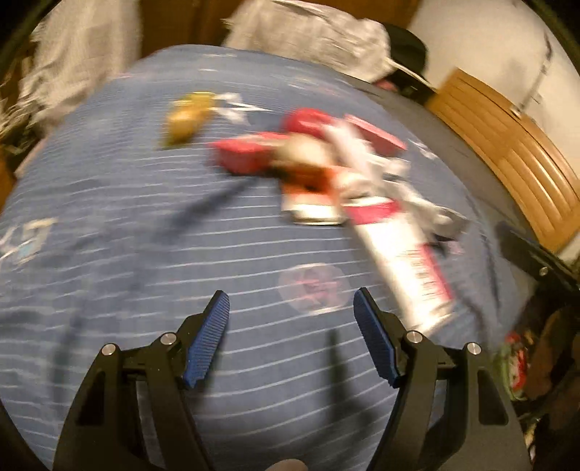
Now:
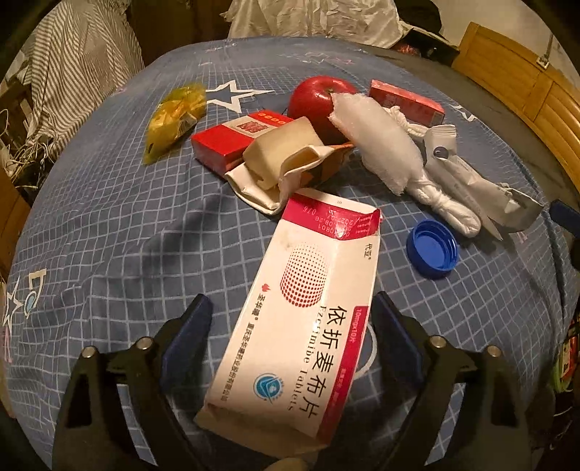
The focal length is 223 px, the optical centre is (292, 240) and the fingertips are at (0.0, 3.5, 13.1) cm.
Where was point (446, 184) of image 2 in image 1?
[396, 200]
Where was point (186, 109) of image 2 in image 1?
[197, 110]
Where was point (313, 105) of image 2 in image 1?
[299, 130]
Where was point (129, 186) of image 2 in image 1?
[144, 163]
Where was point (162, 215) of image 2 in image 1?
[179, 191]
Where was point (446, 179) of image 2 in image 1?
[395, 196]
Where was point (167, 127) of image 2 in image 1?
[185, 123]
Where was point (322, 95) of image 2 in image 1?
[307, 123]
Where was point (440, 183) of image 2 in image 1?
[390, 199]
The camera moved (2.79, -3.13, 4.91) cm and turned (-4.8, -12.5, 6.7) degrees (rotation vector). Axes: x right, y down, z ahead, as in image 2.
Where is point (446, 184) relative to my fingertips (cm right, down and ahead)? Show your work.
Same point in image 1: (396, 200)
Lens distortion: too large to triangulate
Depth by eye: about 14.3 cm
Right of the camera: about 12.2 cm
Down from the camera: about -4.5 cm
From the fingertips = (right, down, depth) - fingertips = (12.2, -4.5, 14.3) - (0.0, 3.5, 13.1) = (12.2, -8.0, 1.2) cm
Is that point where the fingertips would close? no
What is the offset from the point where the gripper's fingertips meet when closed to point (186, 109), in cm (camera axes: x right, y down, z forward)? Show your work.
Same point in image 1: (197, 110)
Lens distortion: large, but it has little effect on this depth
Corrected for the turn = (197, 110) rotated by (4.8, 12.5, -6.7) degrees = (232, 104)
Parallax in x = 232 - 186 = 46 px
Pixels from centre = 232 - 292 = -60 px
Depth = (focal length * move right - pixels from centre * move ahead) / parallax = (223 * 2.79 - (-60) * 4.91) / 46 = (622.17 - (-294.6)) / 46 = 916.77 / 46 = 19.9 cm
Right of the camera: about -12.0 cm
Down from the camera: about -14.9 cm
From the fingertips = (right, down, depth) - fingertips = (-12.0, -14.9, 19.9) - (0.0, 3.5, 13.1) = (-12.0, -18.4, 6.8) cm
Is that point where the fingertips would close? no
